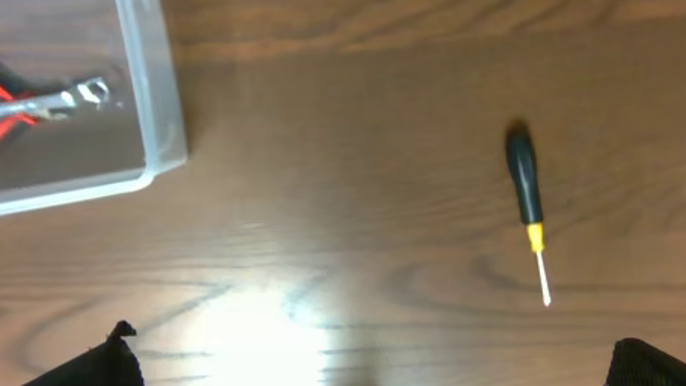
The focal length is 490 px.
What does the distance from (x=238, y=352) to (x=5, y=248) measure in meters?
0.215

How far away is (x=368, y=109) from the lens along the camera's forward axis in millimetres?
402

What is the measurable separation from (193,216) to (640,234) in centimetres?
37.9

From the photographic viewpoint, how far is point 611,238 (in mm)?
404

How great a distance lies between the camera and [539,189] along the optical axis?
40.1cm

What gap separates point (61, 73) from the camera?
0.407 m

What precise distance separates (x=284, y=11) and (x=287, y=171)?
0.421ft

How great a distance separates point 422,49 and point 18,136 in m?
0.338

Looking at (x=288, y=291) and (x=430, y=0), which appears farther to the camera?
(x=288, y=291)

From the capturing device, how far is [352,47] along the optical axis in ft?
1.304

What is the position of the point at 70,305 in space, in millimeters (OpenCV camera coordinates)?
(-233, 96, 428)

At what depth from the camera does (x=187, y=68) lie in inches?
15.93

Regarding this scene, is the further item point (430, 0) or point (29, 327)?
point (29, 327)

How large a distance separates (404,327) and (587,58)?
0.272 metres

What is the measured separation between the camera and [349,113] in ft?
1.321

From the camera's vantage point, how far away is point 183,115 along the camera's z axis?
1.341ft

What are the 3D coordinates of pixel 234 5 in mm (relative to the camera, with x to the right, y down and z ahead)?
(-86, -150, 398)

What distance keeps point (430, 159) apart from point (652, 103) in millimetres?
190

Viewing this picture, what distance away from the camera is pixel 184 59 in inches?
15.92

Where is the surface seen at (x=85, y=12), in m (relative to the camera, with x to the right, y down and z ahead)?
(-0.205, -0.144, 0.402)

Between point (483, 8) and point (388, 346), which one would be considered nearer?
point (483, 8)
